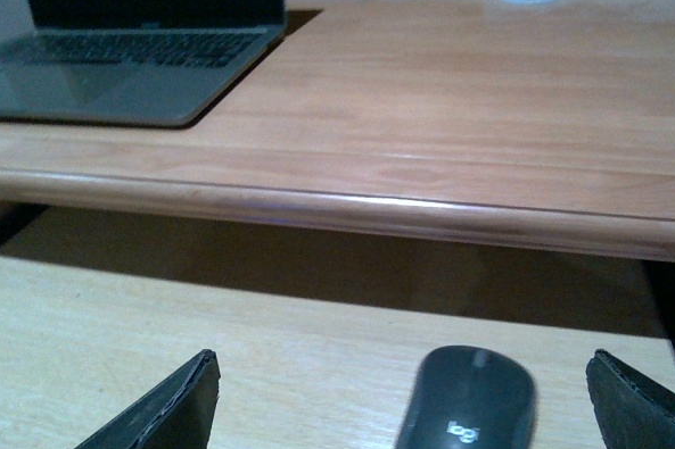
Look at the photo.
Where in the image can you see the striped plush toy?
I can't tell, because I don't see any striped plush toy.
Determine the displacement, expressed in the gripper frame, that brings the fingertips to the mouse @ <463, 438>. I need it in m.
Right by 0.036 meters, down by 0.093 meters, forward by 0.057 meters.
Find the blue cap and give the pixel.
I don't see any blue cap in this image.
